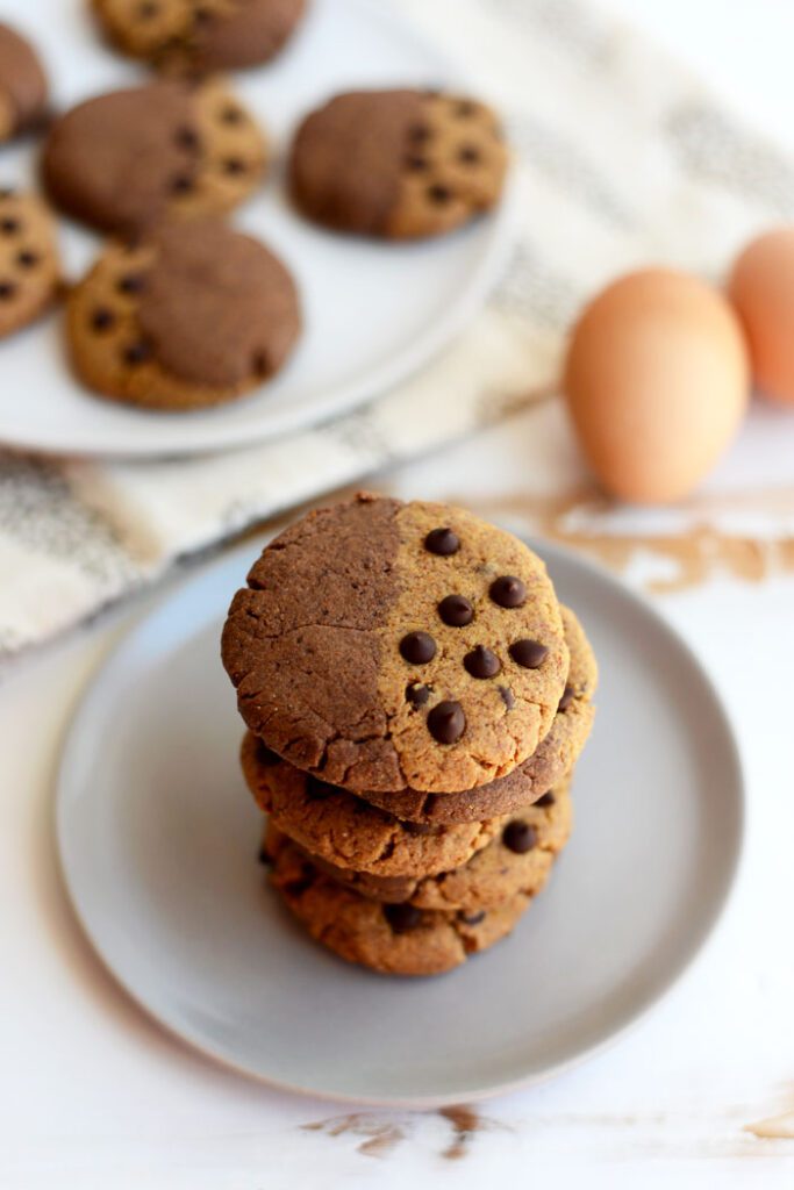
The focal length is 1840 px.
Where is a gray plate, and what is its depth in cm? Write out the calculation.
Location: (343, 1013)
Edge pixels: (62, 861), (734, 872)
Apparent size = sqrt((734 - 62)^2 + (872 - 861)^2) = 672 px
Physical size: about 14.0 cm
Depth = focal length * physical size / apparent size = 1840 * 14.0 / 672 = 38.3 cm
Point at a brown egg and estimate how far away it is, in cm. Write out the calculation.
Location: (655, 384)
Edge pixels: (645, 502), (666, 269)
Apparent size = sqrt((666 - 645)^2 + (502 - 269)^2) = 234 px
Physical size: about 5.8 cm
Depth = focal length * physical size / apparent size = 1840 * 5.8 / 234 = 45.6 cm
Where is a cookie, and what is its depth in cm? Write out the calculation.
Location: (435, 808)
Edge pixels: (276, 818), (592, 725)
Apparent size = sqrt((592 - 276)^2 + (818 - 725)^2) = 329 px
Physical size: about 6.2 cm
Depth = focal length * physical size / apparent size = 1840 * 6.2 / 329 = 34.7 cm
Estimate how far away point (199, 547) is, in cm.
45.3
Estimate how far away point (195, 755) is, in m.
0.405
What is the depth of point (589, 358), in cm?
45.5
